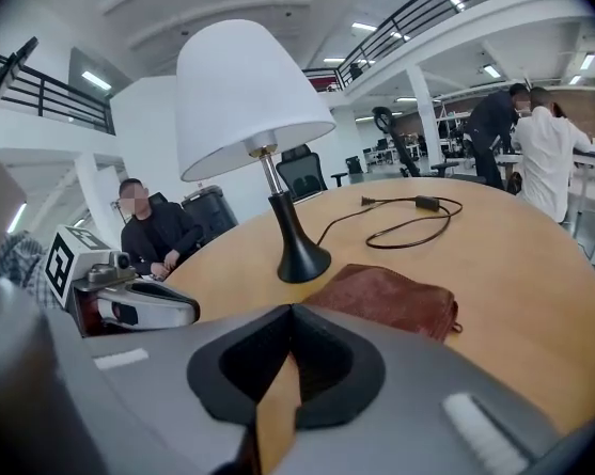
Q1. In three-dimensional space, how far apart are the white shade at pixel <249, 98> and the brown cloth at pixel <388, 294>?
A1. about 21.4 centimeters

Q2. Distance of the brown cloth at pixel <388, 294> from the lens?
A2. about 14.4 centimeters

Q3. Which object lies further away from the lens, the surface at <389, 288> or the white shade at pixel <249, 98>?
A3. the surface at <389, 288>

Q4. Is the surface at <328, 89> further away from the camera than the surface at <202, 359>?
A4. yes

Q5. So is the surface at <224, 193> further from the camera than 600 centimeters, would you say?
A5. no

